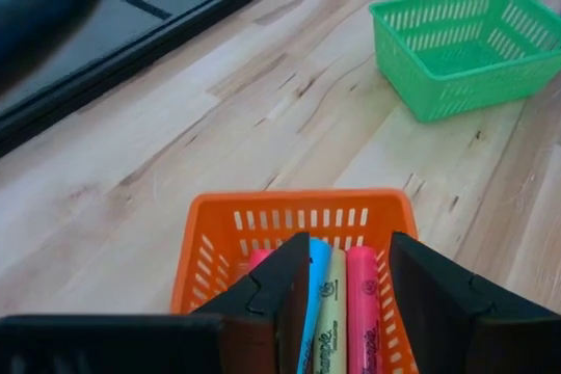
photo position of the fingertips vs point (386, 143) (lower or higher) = lower
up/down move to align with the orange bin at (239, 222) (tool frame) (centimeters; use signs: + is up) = -2.5
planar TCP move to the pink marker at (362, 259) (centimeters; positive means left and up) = (-1.3, -4.8)
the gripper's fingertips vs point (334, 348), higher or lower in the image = higher
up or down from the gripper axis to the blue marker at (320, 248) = down
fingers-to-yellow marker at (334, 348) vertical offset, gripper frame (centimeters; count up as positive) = -7.6
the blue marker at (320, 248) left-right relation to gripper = left
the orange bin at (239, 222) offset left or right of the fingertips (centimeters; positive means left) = 5.6
